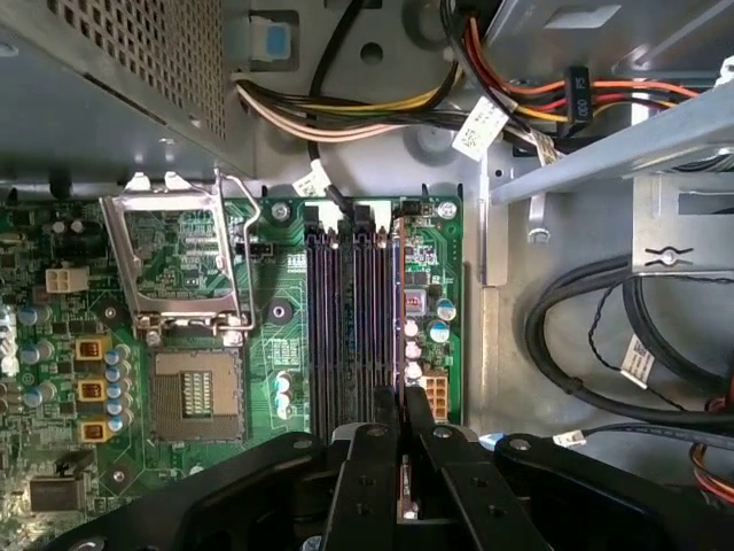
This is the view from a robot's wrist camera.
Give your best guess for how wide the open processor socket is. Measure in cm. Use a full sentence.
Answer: The physical width of the open processor socket comes out to 4.0 centimeters.
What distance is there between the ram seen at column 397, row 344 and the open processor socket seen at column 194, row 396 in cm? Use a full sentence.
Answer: The ram and the open processor socket are 9.3 centimeters apart.
